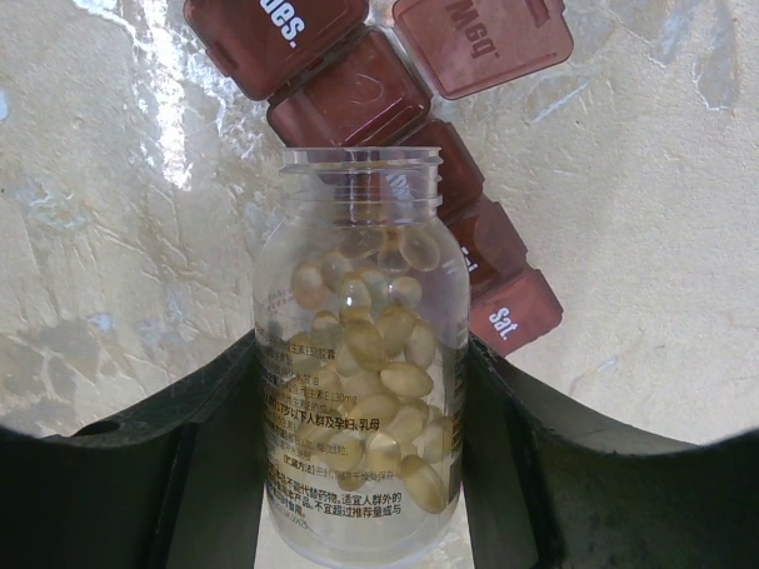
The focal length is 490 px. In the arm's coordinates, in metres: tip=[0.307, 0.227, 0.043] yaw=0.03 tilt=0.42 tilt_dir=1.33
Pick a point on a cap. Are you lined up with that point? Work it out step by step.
Cap: at (479, 28)
Where the gripper would land: (364, 335)
Gap right in the image ≈ 0.026 m
Gap up in the image ≈ 0.084 m
Image right, in the arm's axes = (cos(yaw), sin(yaw)) = (cos(0.03), sin(0.03)) = (1.000, 0.030)
Image up, in the arm's axes = (-sin(yaw), cos(yaw)) = (-0.030, 1.000)
Move = gap right × image right + gap up × image up = 0.026 × (1.000, 0.030) + 0.084 × (-0.030, 1.000) = (0.023, 0.085) m
Goal = tip + move = (0.307, 0.227) + (0.023, 0.085) = (0.330, 0.312) m
Length of the move = √(0.023² + 0.085²) = 0.088 m
Lined up (within 0.02 m)? 0.088 ≥ 0.02, so no
